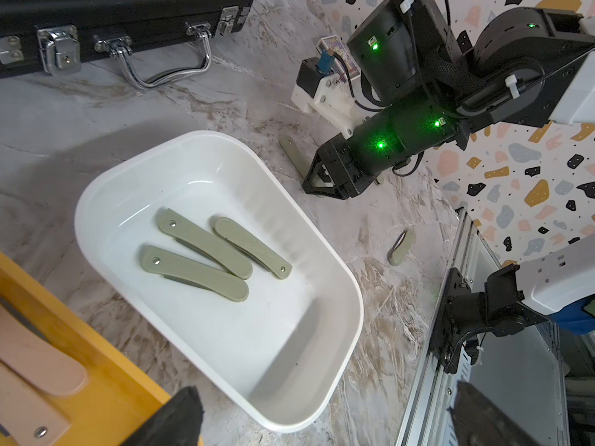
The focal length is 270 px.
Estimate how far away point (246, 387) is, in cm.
26.0
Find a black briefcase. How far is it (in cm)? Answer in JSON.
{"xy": [20, 31], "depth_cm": 19.9}
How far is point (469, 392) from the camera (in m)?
0.086
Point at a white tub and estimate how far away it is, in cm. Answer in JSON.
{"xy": [270, 345], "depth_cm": 28.9}
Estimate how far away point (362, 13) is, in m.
0.589
